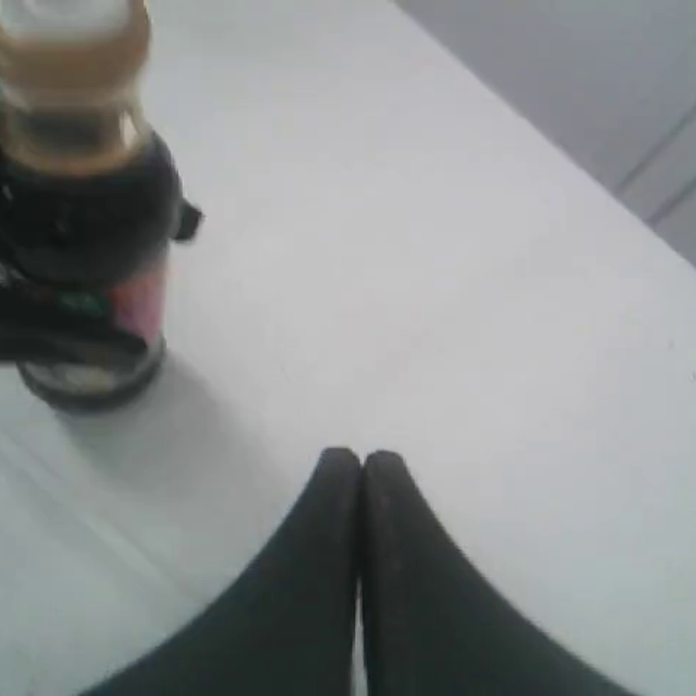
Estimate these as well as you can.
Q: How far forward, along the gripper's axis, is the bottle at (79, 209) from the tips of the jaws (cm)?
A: 9.5 centimetres
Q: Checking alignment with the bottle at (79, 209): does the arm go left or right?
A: left
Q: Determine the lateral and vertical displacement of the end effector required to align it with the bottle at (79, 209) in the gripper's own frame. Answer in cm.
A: left: 7.6 centimetres, up: 3.1 centimetres
